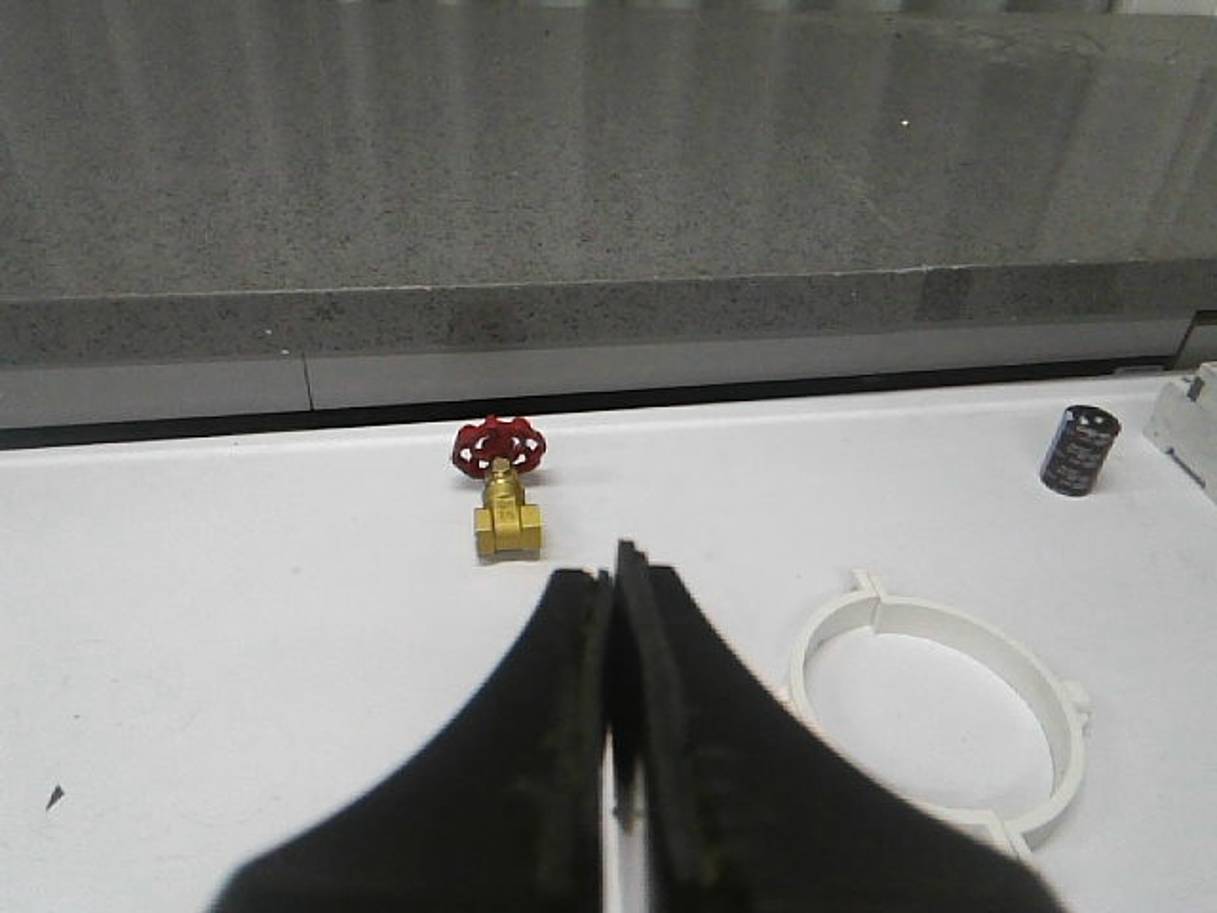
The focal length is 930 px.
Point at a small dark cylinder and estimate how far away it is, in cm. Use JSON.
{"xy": [1088, 428], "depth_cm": 51.1}
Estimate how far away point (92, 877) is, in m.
0.34
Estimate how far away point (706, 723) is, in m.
0.08
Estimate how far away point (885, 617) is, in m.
0.45
